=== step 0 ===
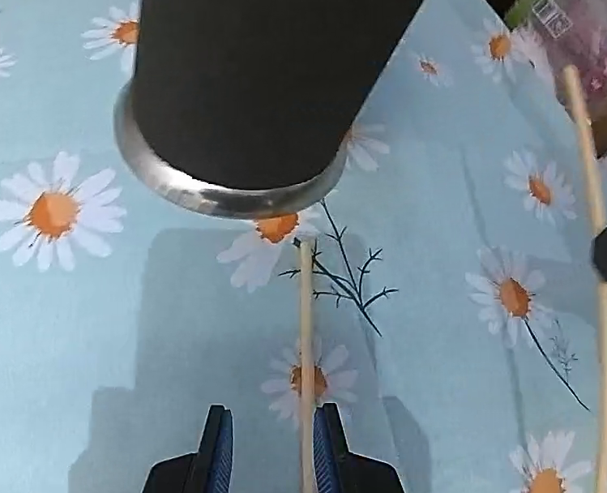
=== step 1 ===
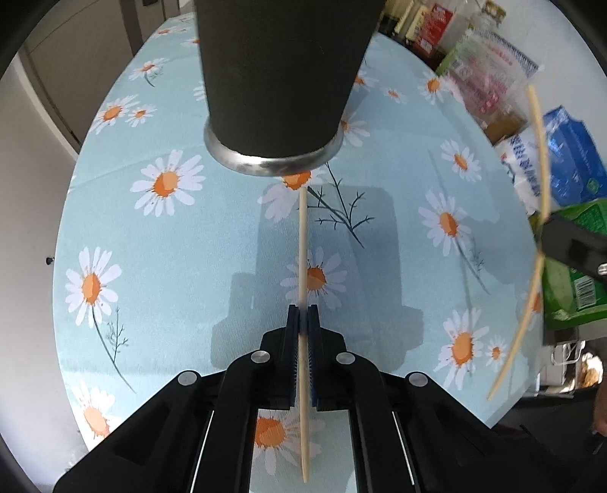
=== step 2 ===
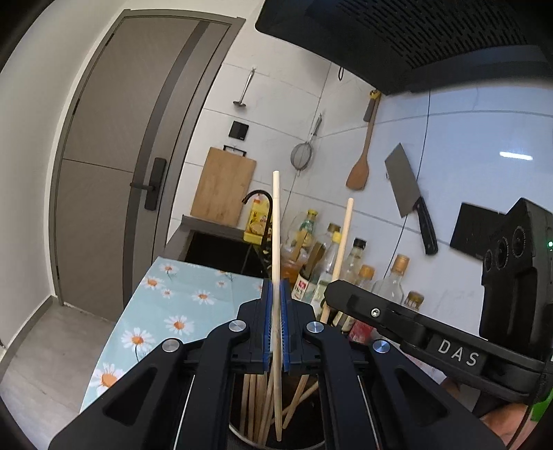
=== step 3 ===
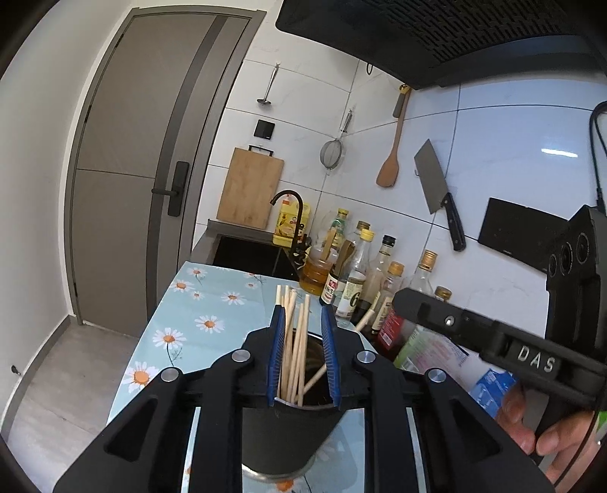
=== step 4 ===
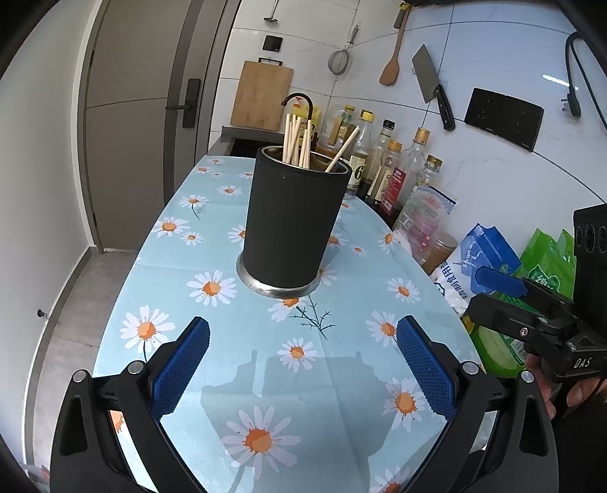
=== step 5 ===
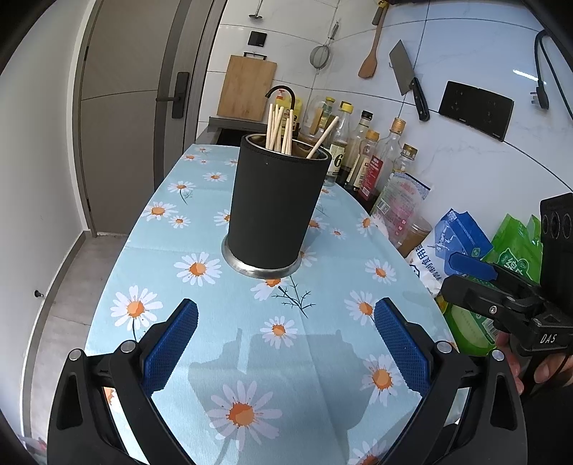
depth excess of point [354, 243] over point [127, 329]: 0.237 meters.
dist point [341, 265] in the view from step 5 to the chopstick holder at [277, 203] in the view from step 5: 0.171 meters.
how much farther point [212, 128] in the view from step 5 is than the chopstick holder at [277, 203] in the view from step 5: 0.749 meters.
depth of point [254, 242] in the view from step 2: 1.096 meters.
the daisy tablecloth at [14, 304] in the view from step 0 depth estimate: 0.171 meters.
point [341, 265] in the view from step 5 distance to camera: 0.346 meters.
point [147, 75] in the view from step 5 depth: 0.784 meters.
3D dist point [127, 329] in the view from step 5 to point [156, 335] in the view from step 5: 0.161 meters.
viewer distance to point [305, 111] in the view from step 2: 1.056 meters.
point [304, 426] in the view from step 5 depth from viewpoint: 0.145 meters.
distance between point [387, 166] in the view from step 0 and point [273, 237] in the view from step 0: 0.085 meters.
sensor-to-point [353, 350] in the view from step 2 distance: 0.070 meters.
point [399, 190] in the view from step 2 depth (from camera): 0.449 meters.
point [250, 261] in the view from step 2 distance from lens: 1.051 meters.
